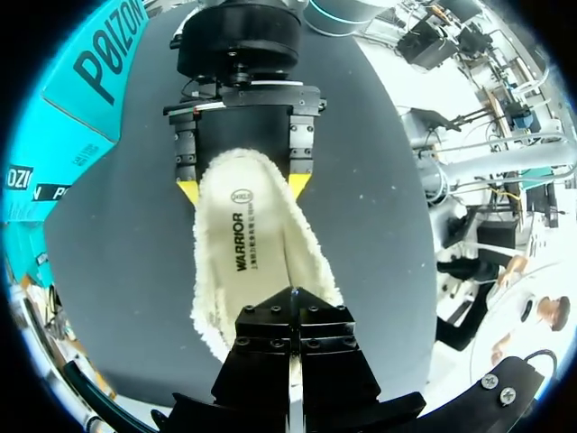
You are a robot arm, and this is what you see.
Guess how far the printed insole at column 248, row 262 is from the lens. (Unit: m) 0.159 m.
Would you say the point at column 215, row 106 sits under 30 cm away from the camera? Yep.
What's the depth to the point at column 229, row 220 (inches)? 5.9 in.
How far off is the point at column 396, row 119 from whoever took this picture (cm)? 22.4 cm.
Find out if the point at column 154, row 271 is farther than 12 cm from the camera Yep.
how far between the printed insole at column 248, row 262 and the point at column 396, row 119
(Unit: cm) 27.5 cm.
